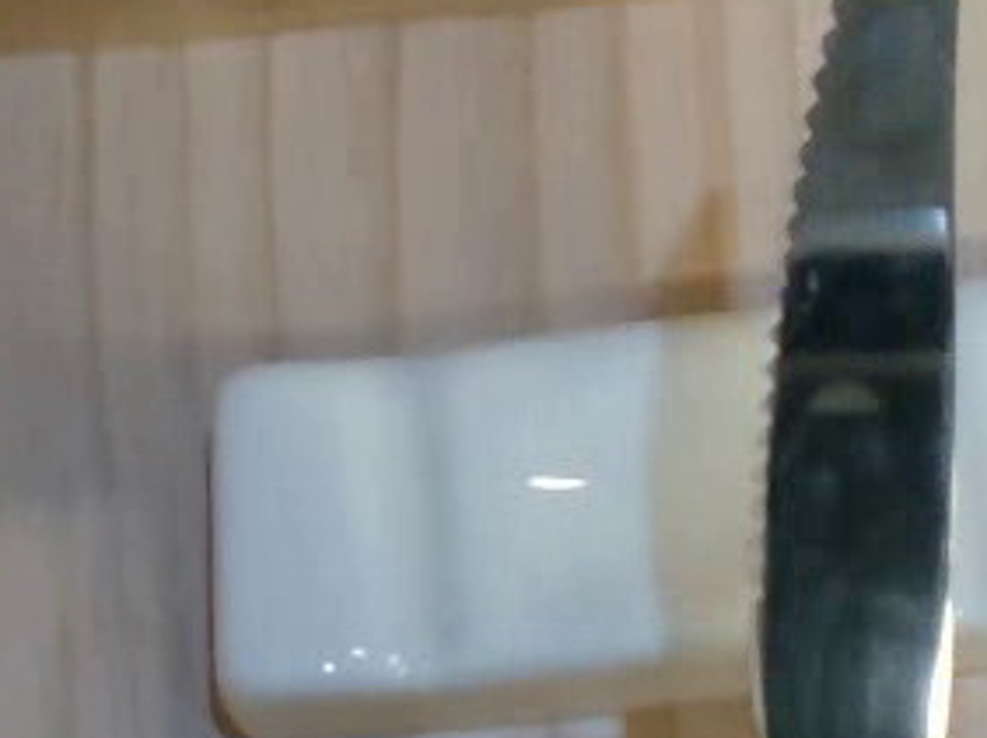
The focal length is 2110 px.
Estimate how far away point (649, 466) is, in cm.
24.0
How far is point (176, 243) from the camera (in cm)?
27.2
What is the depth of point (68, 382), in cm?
26.9
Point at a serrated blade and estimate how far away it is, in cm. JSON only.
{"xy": [866, 320], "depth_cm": 16.0}
